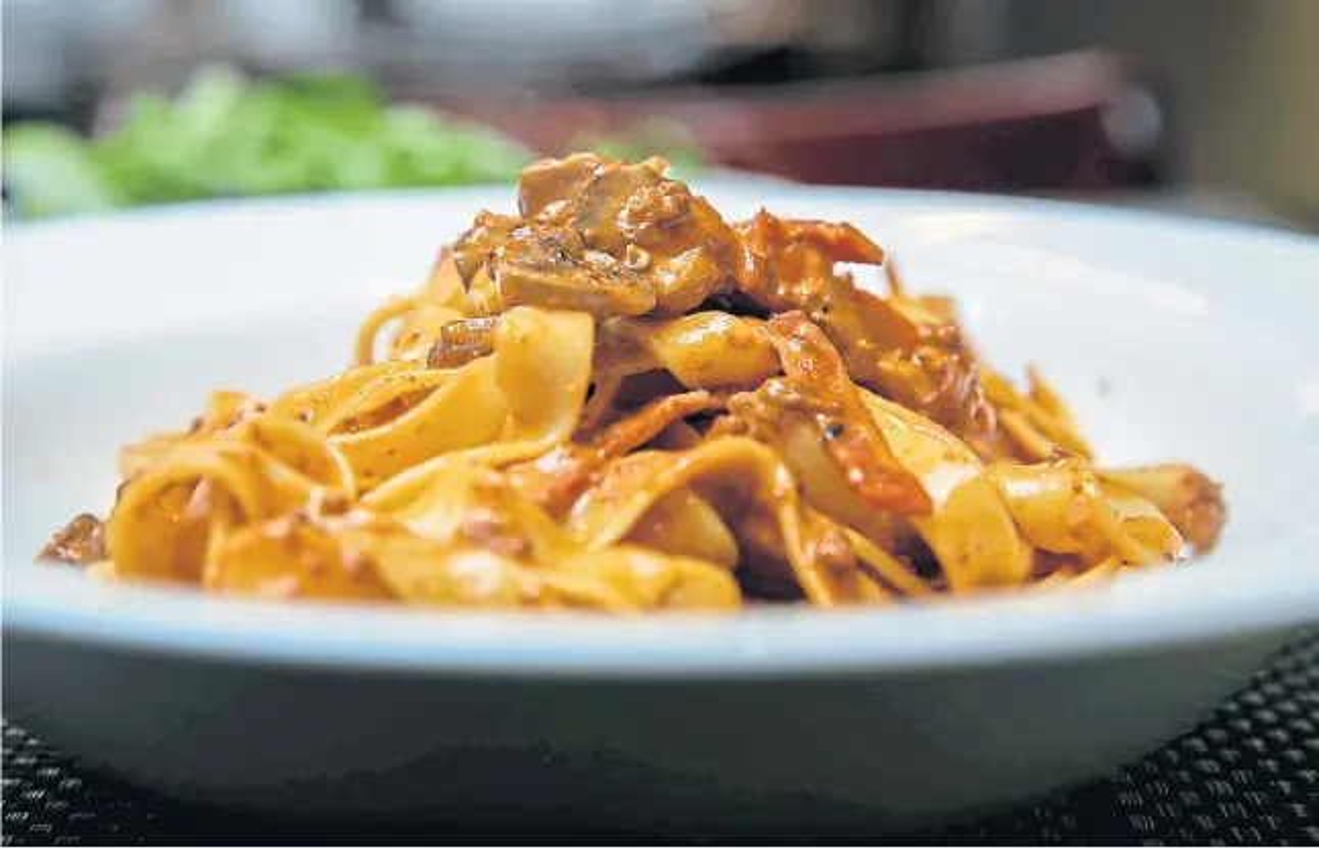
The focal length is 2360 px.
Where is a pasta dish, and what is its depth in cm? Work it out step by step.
Location: (640, 431)
Edges: (125, 447), (1219, 488)
Size in pixels = √((1219 - 125)² + (488 - 447)²) = 1095 px
True size ≈ 16.5 cm
Distance from the camera = focal length × true size / size in pixels = 2360 × 16.5 / 1095 = 35.6 cm
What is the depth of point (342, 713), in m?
0.305
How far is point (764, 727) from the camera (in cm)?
30.5
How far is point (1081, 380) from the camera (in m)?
0.437
